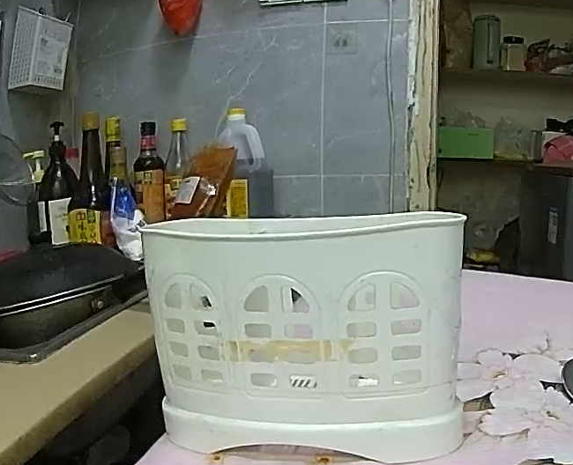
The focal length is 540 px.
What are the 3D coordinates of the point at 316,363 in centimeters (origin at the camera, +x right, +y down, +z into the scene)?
(1.5, 6.8, 27.6)

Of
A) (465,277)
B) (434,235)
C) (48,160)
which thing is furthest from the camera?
(48,160)

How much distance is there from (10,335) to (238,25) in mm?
721

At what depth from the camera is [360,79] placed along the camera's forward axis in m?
0.988

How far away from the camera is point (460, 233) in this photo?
0.270 m

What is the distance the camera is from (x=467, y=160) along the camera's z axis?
2082 mm

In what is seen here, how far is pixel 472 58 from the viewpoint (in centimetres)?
212.0

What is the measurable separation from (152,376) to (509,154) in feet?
6.313

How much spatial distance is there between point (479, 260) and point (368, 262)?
6.121ft

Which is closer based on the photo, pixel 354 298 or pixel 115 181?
pixel 354 298

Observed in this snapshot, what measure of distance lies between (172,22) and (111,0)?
228mm

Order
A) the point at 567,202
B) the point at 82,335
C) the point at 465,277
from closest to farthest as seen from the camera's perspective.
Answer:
1. the point at 82,335
2. the point at 465,277
3. the point at 567,202

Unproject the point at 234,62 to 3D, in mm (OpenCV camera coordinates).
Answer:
(-117, -335, 1045)

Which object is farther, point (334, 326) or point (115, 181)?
point (115, 181)

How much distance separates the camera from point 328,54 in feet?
3.268

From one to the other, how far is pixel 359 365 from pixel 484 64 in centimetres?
212.5

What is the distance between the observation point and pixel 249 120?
3.449 ft

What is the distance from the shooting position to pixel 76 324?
61.2cm

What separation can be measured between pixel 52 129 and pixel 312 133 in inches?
19.91

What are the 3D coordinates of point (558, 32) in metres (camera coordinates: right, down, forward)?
(1.099, -0.924, 2.036)

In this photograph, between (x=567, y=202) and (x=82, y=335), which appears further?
(x=567, y=202)

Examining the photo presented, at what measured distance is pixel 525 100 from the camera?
6.918ft

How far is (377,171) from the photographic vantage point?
3.290ft
